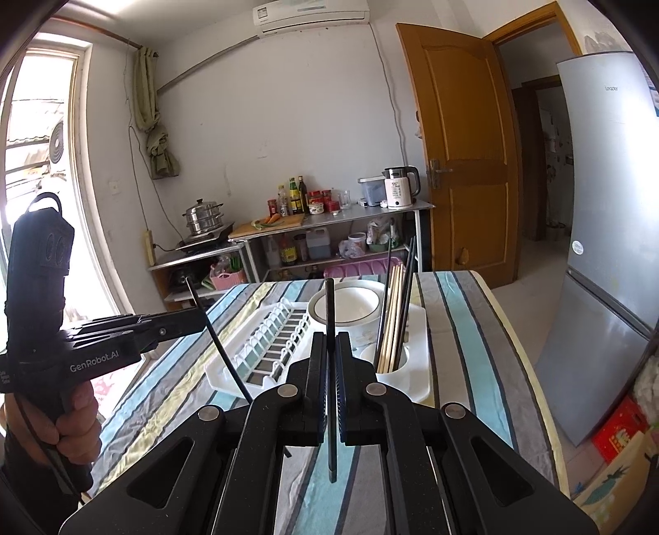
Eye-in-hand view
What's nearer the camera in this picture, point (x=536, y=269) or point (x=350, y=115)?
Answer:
point (x=350, y=115)
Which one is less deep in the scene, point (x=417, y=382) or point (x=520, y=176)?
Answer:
point (x=417, y=382)
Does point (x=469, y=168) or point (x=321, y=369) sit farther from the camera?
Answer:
point (x=469, y=168)
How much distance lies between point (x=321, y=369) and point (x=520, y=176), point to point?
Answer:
2.06 m
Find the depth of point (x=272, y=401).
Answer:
0.07 m
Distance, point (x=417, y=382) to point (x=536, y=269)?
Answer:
2.36 m
